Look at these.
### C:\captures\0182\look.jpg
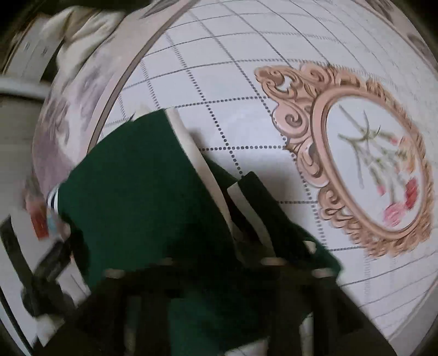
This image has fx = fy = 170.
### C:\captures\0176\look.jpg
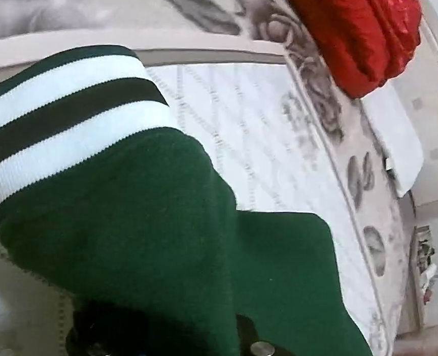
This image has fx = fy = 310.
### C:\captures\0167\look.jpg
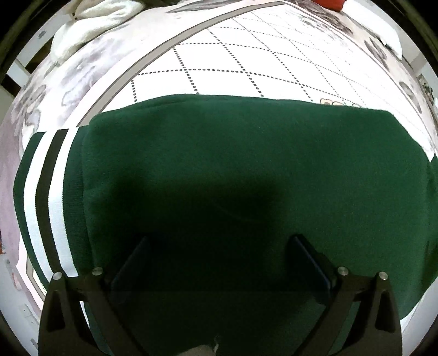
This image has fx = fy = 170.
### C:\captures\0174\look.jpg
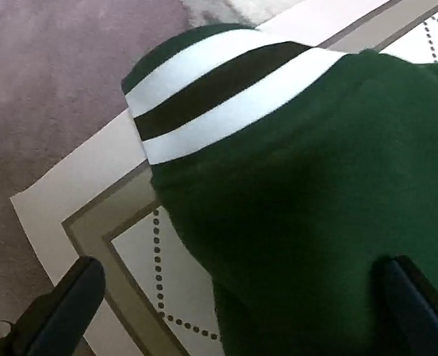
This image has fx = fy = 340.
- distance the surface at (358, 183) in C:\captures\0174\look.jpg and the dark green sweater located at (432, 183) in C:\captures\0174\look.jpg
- ~1.1 in.
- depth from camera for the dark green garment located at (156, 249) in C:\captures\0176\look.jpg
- ~2.9 in.
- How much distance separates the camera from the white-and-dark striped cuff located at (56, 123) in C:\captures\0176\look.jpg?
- ~3.2 in.
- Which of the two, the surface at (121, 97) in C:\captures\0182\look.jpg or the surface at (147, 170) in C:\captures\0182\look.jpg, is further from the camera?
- The surface at (121, 97) in C:\captures\0182\look.jpg.
